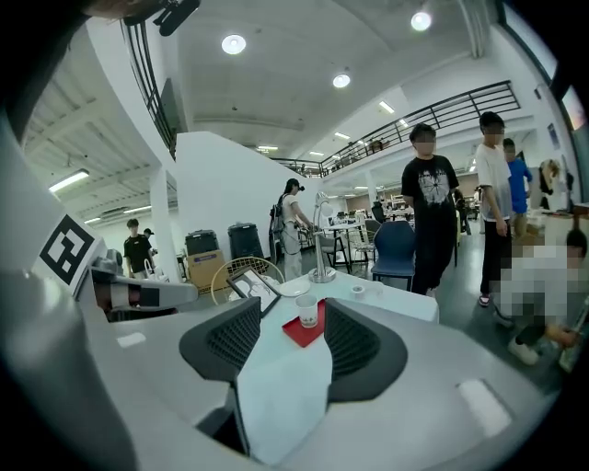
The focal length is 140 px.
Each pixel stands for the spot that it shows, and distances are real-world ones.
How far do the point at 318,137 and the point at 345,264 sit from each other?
5024 millimetres

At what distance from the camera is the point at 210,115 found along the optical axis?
3444 millimetres

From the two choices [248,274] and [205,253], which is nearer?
[248,274]

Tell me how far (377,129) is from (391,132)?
1.669 ft

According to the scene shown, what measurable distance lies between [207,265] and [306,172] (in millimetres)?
4945

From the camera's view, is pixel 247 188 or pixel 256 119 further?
pixel 256 119

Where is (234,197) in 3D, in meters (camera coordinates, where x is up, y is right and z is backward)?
(0.799, -1.349, -2.996)

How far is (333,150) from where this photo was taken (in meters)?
5.328

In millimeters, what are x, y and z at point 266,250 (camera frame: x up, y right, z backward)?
(-446, -650, -3312)

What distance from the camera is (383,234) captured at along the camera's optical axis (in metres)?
1.313

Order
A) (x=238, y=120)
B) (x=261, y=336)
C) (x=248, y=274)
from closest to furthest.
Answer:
(x=261, y=336), (x=248, y=274), (x=238, y=120)

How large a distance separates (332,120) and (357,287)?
5682 millimetres

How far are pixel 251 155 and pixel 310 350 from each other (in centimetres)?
385.8

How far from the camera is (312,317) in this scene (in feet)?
1.223

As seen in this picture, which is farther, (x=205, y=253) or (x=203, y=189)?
(x=203, y=189)

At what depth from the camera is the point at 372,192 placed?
13.352 ft

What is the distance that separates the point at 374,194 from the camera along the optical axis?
4.036m

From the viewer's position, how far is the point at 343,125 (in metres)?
4.246

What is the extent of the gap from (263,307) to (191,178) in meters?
3.314

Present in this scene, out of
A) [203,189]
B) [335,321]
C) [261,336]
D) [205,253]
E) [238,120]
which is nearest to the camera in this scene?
[335,321]

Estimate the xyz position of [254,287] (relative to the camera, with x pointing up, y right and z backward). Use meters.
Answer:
(-0.231, -0.162, -0.550)

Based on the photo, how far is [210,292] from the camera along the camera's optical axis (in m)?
2.065

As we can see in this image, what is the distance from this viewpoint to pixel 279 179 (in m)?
3.566
